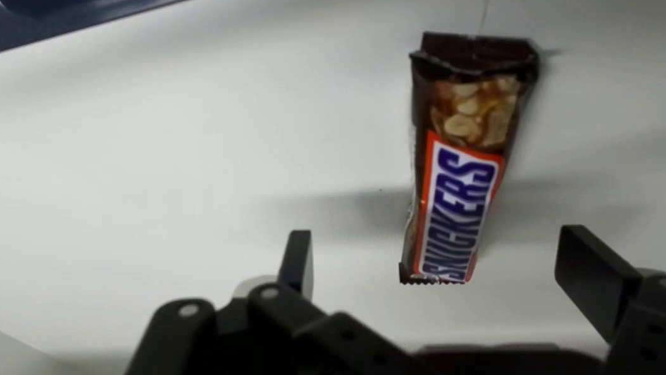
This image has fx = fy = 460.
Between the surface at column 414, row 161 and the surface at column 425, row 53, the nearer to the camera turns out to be the surface at column 425, row 53.
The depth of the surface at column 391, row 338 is 29.3 cm.
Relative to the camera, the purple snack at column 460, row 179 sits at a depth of 14.1 cm.
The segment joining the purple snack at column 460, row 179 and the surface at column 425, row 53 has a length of 4.0 cm.
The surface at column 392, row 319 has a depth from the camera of 27.3 cm.
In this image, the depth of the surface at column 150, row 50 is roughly 14.4 cm.
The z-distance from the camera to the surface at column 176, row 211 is 21.0 cm.
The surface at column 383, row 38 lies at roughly 13.2 cm from the camera.
